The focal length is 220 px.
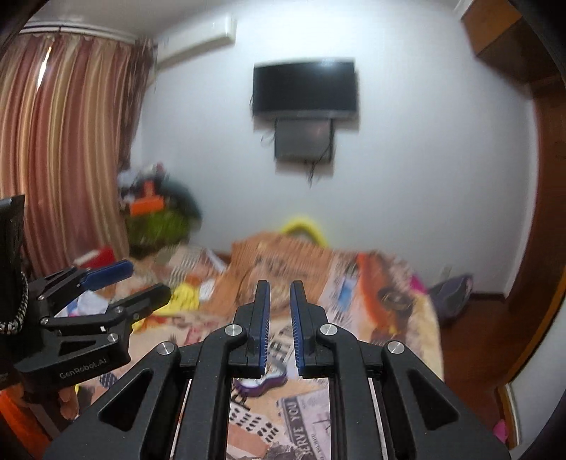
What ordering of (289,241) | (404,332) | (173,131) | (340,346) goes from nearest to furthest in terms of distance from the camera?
1. (340,346)
2. (404,332)
3. (289,241)
4. (173,131)

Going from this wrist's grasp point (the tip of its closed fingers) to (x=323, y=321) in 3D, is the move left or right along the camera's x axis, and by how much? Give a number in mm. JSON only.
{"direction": "right", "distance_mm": 19}

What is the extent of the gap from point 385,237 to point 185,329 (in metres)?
1.424

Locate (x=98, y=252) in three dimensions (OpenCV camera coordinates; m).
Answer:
(-1.085, 0.115, 1.006)

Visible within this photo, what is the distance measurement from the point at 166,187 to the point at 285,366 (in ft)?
5.262

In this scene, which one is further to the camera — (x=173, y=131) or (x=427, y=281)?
(x=173, y=131)

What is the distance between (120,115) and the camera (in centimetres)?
144.9

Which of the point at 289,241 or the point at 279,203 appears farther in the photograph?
the point at 279,203

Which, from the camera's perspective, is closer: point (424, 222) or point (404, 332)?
point (404, 332)

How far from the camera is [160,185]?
5.002ft

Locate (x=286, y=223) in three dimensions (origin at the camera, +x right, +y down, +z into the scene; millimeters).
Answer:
(79, -77, 1651)

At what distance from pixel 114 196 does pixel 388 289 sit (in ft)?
6.811

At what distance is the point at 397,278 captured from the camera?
738 mm

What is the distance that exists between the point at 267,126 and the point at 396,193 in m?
1.032

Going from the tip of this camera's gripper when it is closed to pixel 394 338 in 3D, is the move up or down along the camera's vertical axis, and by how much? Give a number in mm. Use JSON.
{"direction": "down", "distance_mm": 278}

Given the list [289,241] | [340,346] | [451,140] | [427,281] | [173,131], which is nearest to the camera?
[340,346]

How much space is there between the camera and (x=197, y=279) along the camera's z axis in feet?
3.445

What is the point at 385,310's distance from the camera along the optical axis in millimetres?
647

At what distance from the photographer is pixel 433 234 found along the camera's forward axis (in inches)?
51.45

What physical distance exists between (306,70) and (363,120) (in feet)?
1.706

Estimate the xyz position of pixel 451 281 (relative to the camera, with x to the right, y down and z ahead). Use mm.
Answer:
(1288, 346, 1195)

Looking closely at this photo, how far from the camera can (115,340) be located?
81 mm

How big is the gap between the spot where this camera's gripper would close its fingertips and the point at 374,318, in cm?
62.9

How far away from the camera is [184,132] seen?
166.7cm

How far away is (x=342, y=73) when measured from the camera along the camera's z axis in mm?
1113

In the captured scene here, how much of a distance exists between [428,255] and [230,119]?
1.857 metres

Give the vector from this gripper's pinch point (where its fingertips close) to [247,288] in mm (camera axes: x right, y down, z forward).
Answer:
(-101, 154, 617)
